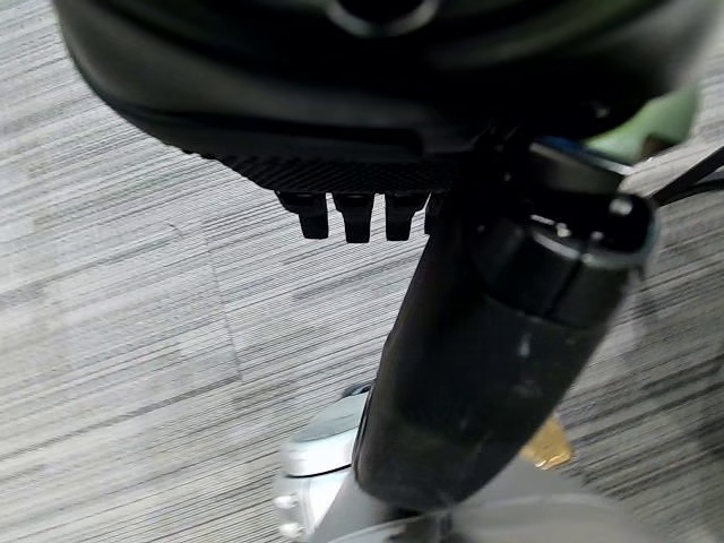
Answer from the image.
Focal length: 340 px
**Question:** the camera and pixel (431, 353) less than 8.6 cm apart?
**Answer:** yes

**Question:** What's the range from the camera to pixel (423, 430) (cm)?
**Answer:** Depth: 7.0 cm.

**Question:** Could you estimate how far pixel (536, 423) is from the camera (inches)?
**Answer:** Pixel (536, 423) sits about 2.4 in away.

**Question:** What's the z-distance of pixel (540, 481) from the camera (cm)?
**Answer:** 11.9 cm or so.

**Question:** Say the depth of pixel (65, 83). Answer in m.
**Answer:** Depth: 0.760 m.

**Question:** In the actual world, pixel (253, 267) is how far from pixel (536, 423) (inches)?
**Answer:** Estimated: 25.1 in.

